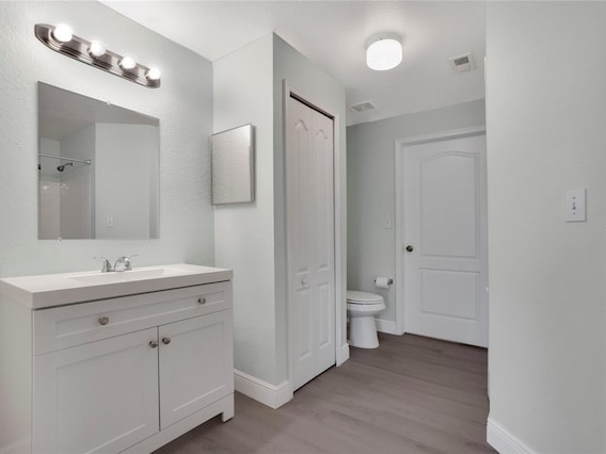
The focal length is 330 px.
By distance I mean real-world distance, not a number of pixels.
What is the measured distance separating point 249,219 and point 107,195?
81 centimetres

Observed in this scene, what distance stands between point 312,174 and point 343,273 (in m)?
0.85

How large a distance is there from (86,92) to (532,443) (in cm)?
267

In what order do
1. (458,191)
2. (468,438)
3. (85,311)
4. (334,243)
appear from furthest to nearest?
(458,191) > (334,243) > (468,438) > (85,311)

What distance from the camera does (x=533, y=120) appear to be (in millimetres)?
1392

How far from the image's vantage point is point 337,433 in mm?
1741

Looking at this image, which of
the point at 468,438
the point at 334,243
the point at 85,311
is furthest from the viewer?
the point at 334,243

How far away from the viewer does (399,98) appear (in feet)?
9.86

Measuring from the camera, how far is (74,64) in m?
1.67

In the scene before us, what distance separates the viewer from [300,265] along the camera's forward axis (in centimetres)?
225

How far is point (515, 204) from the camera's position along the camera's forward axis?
4.82 feet

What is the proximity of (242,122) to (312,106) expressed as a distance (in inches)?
21.4

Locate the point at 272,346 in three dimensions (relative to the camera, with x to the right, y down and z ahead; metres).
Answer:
(-0.19, 0.73, 2.01)

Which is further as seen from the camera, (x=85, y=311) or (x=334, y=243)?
(x=334, y=243)

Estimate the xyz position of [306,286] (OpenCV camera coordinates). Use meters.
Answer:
(0.03, 0.41, 2.30)

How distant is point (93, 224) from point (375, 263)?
261 cm

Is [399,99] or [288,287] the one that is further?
[399,99]

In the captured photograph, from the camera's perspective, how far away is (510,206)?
58.9 inches

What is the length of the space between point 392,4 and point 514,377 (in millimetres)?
1952

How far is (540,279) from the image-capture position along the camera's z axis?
136 cm

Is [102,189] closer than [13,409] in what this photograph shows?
No

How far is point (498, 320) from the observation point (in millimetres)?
1560

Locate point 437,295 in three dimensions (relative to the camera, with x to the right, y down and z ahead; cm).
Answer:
(131, 67, 324)
